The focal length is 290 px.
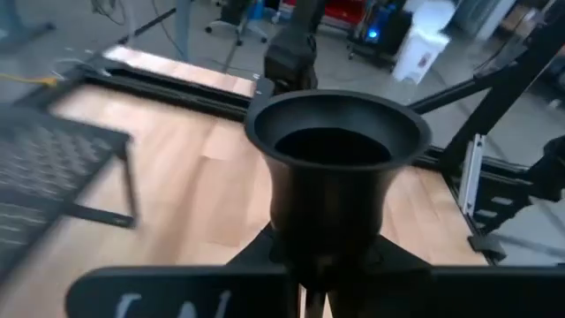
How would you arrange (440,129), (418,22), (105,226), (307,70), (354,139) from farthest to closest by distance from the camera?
1. (418,22)
2. (440,129)
3. (307,70)
4. (105,226)
5. (354,139)

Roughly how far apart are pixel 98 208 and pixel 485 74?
60.8 centimetres

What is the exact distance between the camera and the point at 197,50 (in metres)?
2.734

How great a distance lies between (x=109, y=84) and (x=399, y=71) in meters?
3.659

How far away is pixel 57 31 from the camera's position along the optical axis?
2.354 metres

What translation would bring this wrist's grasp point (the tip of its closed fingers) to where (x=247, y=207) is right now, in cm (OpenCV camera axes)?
(-6.3, 4.5, 29.5)

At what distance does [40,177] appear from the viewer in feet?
0.665

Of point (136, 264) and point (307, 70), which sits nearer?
point (136, 264)

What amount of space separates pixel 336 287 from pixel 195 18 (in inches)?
151.50

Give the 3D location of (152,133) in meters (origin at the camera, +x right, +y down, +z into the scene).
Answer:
(-0.218, -0.046, 0.469)

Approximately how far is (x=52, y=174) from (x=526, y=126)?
464.2 cm

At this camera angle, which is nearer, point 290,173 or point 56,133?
point 290,173

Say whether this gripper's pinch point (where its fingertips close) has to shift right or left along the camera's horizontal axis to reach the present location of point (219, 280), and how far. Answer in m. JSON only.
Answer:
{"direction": "left", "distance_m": 0.018}

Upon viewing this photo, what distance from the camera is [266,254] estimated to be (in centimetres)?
6.3

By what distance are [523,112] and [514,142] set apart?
1208mm

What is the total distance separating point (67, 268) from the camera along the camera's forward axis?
0.287 m

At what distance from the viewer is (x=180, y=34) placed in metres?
2.002

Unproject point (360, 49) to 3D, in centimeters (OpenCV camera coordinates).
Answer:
(103.7, -152.9, 389.4)

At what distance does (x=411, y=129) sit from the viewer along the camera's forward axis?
7.4 cm

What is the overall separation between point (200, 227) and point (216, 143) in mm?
173

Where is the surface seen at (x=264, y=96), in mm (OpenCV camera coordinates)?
(-43, -136, 599)

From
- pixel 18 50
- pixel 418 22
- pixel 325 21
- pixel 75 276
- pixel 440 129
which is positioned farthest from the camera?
pixel 325 21

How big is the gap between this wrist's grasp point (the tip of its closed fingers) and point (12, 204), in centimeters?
20.1

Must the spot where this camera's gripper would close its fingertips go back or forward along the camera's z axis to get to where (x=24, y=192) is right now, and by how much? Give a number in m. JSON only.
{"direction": "forward", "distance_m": 0.083}

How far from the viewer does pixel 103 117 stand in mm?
468

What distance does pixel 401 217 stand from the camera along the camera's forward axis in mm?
469

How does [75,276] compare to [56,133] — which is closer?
[56,133]
